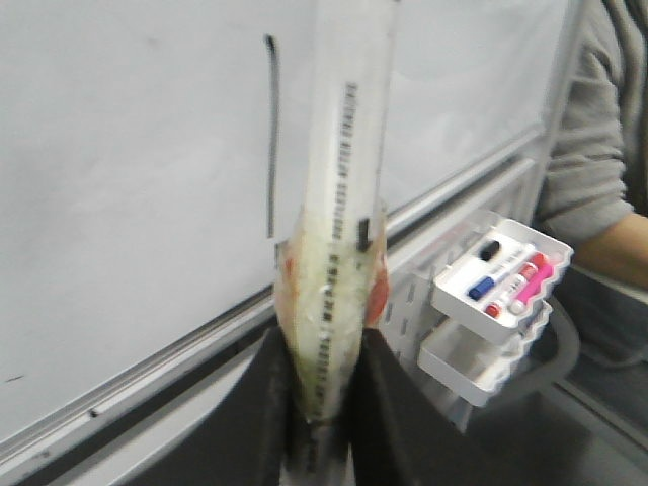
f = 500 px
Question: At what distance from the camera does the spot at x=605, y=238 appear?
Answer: 63.4 centimeters

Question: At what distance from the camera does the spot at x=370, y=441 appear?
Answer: 8.6 centimeters

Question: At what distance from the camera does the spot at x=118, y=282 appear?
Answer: 19.3 centimeters

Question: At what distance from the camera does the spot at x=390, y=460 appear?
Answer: 6.8 centimeters

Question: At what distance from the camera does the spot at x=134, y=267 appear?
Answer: 19.6 centimeters

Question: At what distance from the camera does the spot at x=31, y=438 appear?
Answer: 19.0 centimeters

